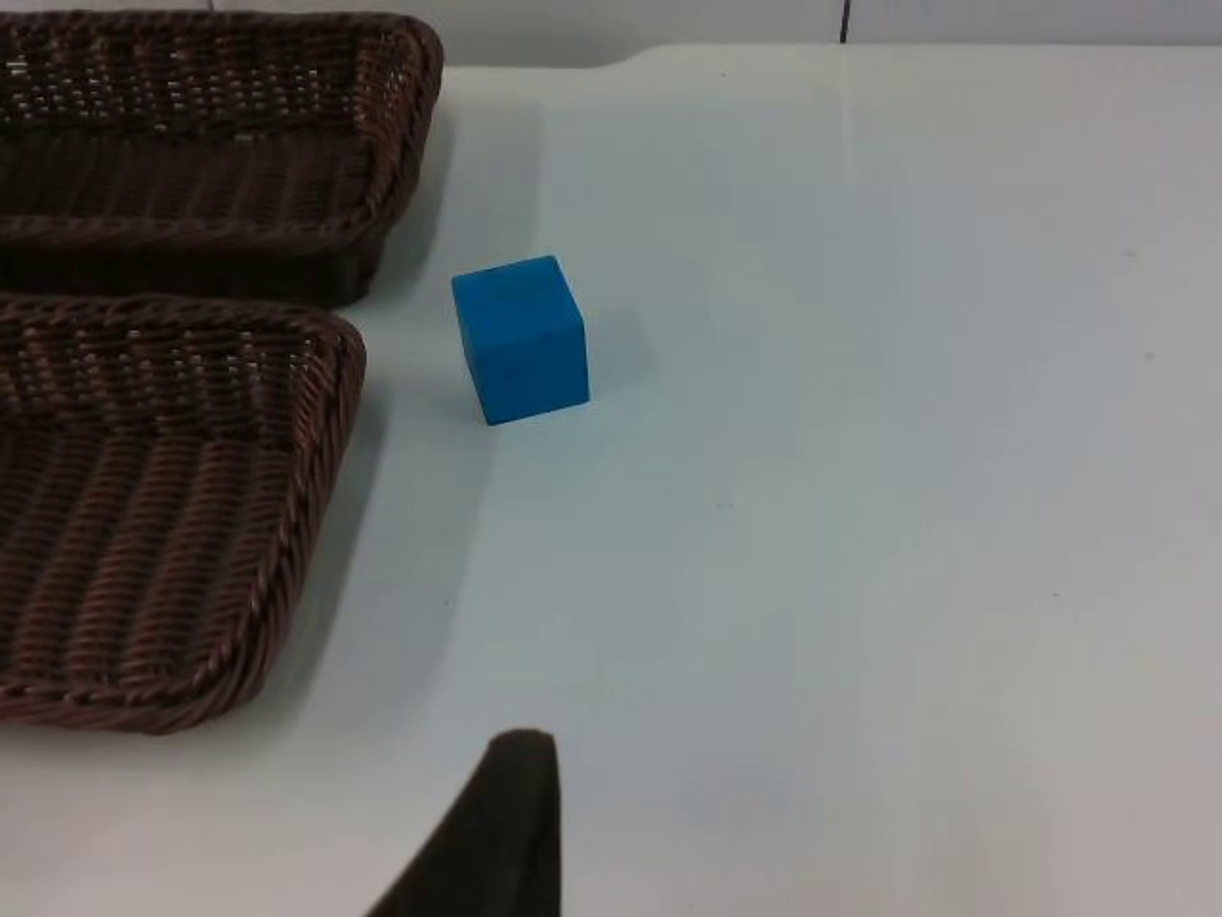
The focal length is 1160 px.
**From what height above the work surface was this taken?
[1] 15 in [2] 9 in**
[1] 15 in

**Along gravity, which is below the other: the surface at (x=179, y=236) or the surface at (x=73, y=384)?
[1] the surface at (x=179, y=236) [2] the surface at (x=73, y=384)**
[2] the surface at (x=73, y=384)

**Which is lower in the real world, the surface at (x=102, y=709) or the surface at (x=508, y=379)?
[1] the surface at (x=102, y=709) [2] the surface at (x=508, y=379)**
[2] the surface at (x=508, y=379)

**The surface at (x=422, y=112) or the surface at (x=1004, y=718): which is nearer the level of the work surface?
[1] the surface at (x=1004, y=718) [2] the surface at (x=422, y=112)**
[1] the surface at (x=1004, y=718)

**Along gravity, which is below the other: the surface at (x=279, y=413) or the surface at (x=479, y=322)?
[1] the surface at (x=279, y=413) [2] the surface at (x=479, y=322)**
[1] the surface at (x=279, y=413)

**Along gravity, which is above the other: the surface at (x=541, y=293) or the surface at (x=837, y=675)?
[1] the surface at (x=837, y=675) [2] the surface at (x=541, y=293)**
[2] the surface at (x=541, y=293)

